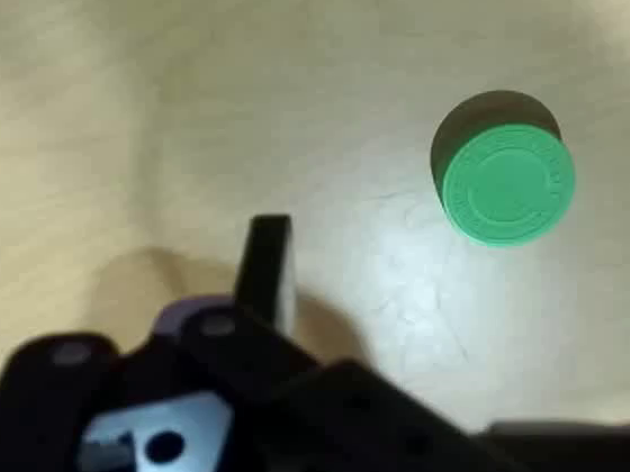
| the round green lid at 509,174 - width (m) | 0.069 |
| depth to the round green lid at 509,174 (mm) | 412 |
